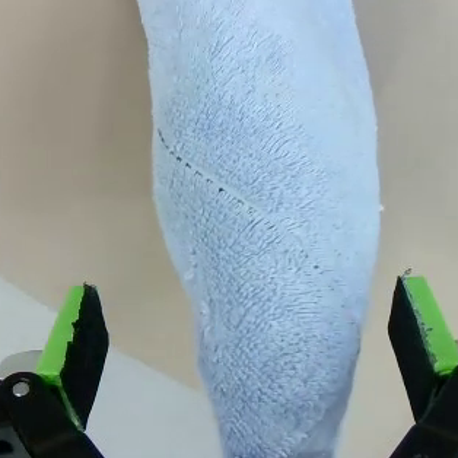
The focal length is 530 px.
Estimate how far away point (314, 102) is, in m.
0.143
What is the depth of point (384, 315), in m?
0.325
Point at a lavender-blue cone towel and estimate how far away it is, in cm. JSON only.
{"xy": [266, 132], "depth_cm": 13.7}
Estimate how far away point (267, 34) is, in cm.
14.6
